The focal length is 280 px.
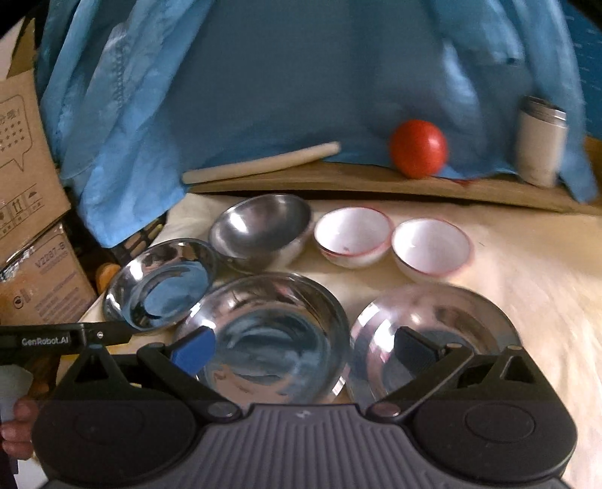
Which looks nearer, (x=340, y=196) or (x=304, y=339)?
(x=304, y=339)

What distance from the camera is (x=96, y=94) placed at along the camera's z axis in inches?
6.45

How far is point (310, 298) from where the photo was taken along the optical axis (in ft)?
0.832

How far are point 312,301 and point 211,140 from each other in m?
0.281

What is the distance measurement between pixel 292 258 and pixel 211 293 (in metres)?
0.091

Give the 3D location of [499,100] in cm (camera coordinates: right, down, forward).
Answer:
(25.4, -20.7, 25.4)

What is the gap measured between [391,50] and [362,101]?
0.084 m

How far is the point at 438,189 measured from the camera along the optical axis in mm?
291

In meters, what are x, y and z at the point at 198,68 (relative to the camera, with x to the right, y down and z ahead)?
(-0.146, -0.258, 0.292)

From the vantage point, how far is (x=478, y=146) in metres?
0.301

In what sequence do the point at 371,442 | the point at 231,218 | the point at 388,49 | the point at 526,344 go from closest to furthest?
the point at 371,442, the point at 526,344, the point at 388,49, the point at 231,218

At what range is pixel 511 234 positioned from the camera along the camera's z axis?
0.286 metres

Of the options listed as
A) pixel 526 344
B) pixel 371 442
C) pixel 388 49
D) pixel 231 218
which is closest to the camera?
pixel 371 442

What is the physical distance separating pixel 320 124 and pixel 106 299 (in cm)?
36.7

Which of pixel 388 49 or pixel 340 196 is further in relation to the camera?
pixel 340 196

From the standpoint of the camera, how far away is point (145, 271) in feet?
1.104

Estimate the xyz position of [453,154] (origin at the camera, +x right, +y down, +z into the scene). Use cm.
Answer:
(19.4, -13.8, 31.1)

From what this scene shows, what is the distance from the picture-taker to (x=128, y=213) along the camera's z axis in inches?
13.24

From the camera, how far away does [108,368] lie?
0.203 feet

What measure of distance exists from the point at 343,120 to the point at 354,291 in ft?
0.752

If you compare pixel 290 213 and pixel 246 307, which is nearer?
pixel 246 307

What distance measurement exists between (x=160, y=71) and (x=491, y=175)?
0.415 meters

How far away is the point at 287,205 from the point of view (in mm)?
343
